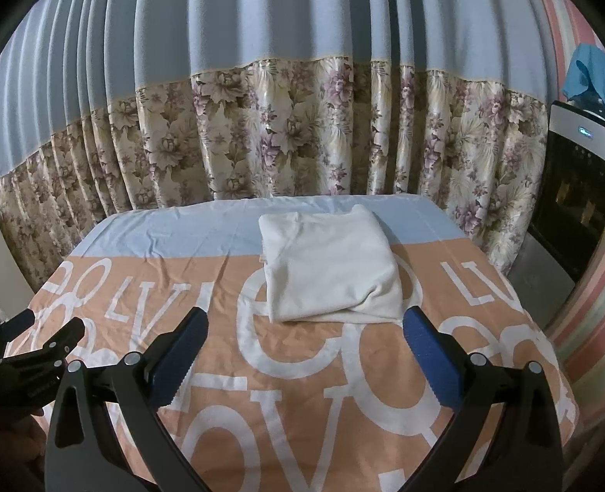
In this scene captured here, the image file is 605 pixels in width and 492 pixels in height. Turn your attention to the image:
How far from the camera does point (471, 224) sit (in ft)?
2.220

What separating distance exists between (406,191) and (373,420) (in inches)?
28.77

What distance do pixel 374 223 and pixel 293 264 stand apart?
175mm

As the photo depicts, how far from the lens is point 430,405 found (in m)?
0.190

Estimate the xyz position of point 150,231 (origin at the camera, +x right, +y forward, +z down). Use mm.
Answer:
(-381, 516, -34)

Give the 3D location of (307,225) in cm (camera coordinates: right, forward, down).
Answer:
(0.8, 40.4, -3.4)

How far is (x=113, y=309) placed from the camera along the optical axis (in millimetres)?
310

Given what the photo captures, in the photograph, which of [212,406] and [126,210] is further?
[126,210]

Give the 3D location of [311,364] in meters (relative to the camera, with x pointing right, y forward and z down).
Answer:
(0.010, 0.255, 0.137)

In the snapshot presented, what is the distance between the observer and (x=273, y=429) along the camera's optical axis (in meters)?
0.187

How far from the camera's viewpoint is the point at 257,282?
37.3 centimetres

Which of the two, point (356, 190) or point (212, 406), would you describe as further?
point (356, 190)

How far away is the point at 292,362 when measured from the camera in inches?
10.11

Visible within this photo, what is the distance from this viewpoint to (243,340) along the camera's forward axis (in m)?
0.283

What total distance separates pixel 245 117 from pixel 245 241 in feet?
1.663

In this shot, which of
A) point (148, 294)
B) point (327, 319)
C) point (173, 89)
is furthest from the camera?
point (173, 89)

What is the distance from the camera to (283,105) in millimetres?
623

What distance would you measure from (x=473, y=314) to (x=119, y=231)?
0.809 meters

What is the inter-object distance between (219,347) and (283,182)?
1.936 ft

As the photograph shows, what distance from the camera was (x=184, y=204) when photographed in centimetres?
84.2

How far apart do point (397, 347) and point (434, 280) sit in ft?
0.499

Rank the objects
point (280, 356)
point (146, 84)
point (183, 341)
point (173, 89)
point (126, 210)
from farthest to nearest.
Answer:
point (126, 210) > point (173, 89) > point (146, 84) > point (280, 356) > point (183, 341)

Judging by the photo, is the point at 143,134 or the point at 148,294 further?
the point at 143,134
